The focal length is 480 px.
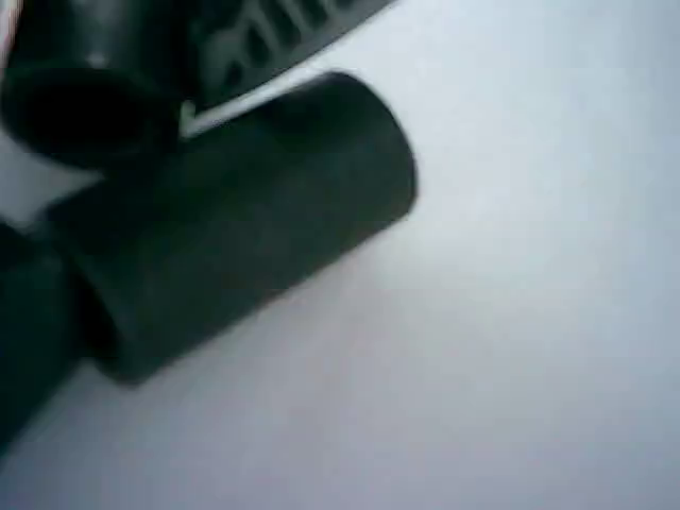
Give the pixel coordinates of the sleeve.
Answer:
(245, 256)

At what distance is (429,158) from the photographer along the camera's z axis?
0.124 m

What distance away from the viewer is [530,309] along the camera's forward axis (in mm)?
142

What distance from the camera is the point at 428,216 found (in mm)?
131
